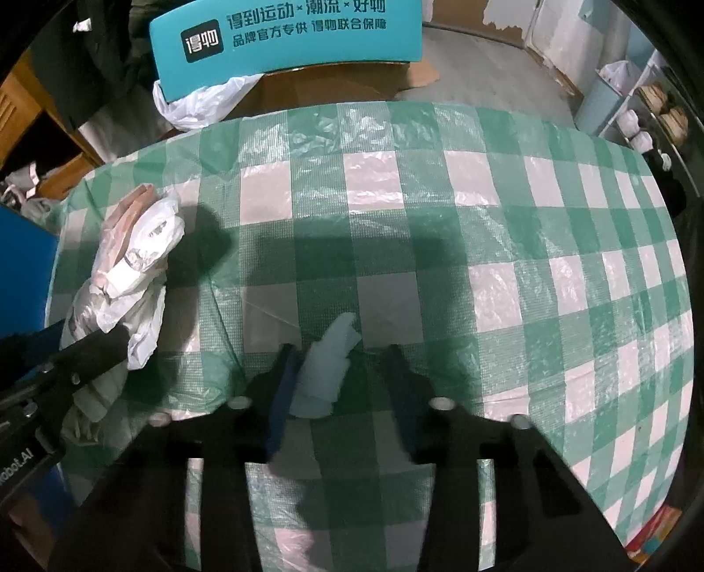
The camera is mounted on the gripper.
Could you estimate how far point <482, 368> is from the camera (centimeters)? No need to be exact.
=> 12 centimetres.
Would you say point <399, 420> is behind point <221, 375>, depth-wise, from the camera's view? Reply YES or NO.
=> NO.
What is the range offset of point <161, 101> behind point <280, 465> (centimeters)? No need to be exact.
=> 14 centimetres.
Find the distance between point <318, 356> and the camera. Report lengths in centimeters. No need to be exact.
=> 12 centimetres.
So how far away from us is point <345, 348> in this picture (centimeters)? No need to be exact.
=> 13 centimetres.
